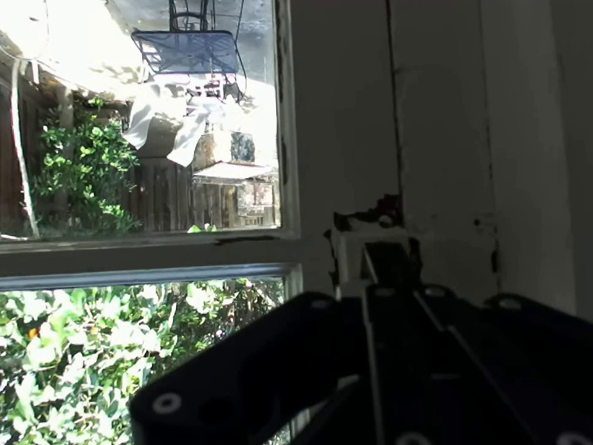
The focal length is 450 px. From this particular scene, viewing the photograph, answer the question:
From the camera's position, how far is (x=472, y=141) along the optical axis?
222 millimetres

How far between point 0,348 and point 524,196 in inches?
126.78

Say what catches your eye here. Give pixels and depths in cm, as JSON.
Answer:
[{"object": "white latch block", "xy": [348, 256], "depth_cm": 19.8}]

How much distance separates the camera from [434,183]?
8.54 inches

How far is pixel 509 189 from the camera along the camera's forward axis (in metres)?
0.211

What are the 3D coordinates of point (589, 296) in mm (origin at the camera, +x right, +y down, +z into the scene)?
(113, 29, 174)

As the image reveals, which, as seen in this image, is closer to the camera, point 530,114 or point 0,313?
point 530,114

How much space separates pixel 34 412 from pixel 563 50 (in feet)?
10.669

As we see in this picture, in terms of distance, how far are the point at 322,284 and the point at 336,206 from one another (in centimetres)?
3.7

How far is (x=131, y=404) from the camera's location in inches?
3.31

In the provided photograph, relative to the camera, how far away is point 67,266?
19.8cm

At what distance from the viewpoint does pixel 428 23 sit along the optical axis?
22.1cm

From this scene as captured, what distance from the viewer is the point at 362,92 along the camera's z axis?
0.703 feet

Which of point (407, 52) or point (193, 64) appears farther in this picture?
point (193, 64)

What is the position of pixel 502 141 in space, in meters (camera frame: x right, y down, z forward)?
(0.098, -0.039, 0.215)

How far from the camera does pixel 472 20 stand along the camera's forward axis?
0.224m

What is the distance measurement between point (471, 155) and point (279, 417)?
0.542ft

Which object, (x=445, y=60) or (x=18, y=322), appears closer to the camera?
(x=445, y=60)
